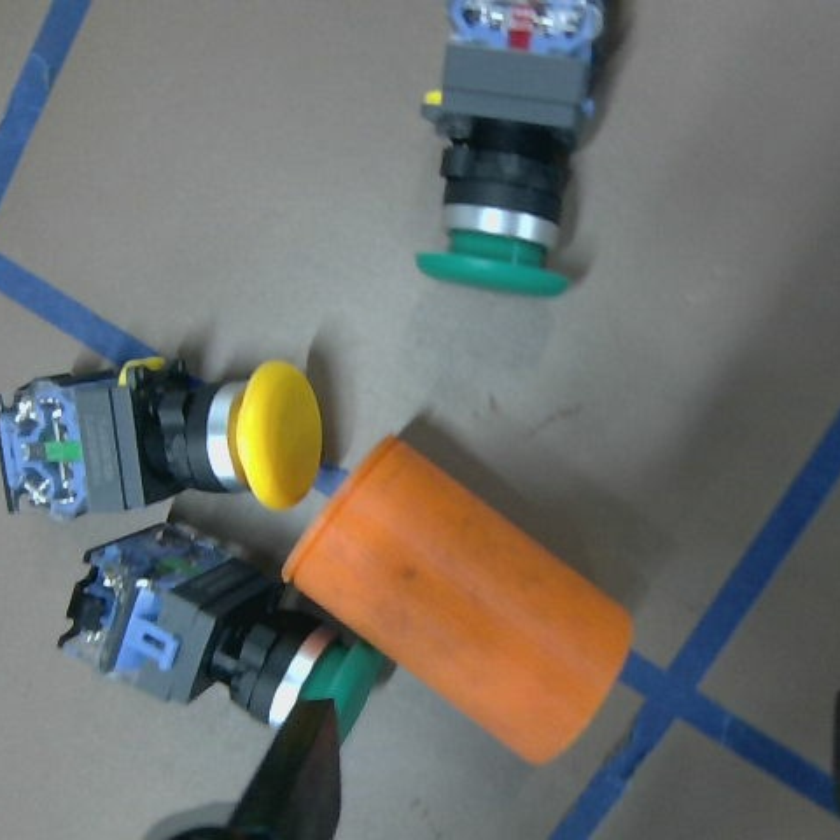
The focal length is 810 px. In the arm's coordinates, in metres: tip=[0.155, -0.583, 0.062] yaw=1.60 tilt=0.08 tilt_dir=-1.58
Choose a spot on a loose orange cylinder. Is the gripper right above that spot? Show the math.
Loose orange cylinder: at (461, 604)
Spot straight below the gripper: (579, 647)
Offset right in the picture: about -0.029 m
Offset up in the picture: about 0.011 m
Picture right, in the arm's axes = (cos(yaw), sin(yaw)) = (cos(1.60), sin(1.60)) = (-0.029, 1.000)
Picture up, in the arm's axes = (-sin(yaw), cos(yaw)) = (-1.000, -0.029)
Move = offset right * picture right + offset up * picture up = -0.029 * (-0.029, 1.000) + 0.011 * (-1.000, -0.029) = (-0.010, -0.029) m
Target = tip + move = (0.155, -0.583) + (-0.010, -0.029) = (0.145, -0.612) m
Distance to move = sqrt((-0.010)^2 + (-0.029)^2) = 0.031 m
Lined up (within 0.02 m)? 0.031 >= 0.02, so no
